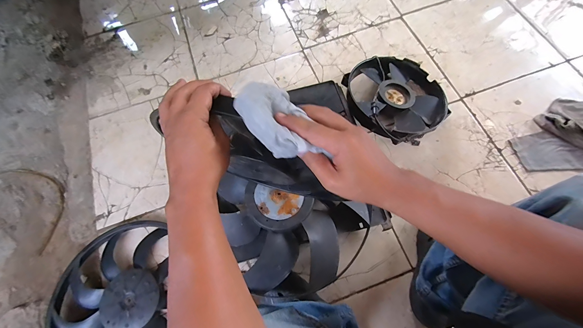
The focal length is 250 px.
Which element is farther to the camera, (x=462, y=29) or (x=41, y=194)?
(x=462, y=29)

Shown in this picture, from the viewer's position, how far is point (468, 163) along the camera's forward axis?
2.428ft

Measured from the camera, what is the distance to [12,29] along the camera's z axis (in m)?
0.941

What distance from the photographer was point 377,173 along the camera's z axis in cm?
27.4

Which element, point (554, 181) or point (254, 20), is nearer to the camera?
point (554, 181)

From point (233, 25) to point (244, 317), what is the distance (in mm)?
1017

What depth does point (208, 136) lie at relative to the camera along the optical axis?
274 mm

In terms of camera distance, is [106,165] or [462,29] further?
[462,29]

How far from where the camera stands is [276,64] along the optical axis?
0.911m

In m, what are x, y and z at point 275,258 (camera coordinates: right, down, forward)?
(-0.038, 0.225, 0.607)

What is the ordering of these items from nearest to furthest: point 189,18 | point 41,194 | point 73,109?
point 41,194, point 73,109, point 189,18

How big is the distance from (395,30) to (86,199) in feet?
3.840

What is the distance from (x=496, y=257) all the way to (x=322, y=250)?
391 millimetres

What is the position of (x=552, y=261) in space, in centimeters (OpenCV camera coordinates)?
(23.4, 8.8, 22.8)

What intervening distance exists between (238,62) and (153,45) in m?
0.326

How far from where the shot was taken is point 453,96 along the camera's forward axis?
2.712 ft

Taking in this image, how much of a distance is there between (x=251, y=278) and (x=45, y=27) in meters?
1.181

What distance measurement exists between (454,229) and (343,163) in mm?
135

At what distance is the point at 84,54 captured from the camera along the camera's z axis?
36.29 inches

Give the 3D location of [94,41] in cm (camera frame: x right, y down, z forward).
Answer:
(-72.8, -45.3, 94.0)

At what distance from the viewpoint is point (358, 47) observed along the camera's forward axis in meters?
0.918

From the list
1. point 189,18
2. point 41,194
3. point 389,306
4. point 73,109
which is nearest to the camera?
point 389,306

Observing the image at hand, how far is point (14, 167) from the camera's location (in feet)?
2.574
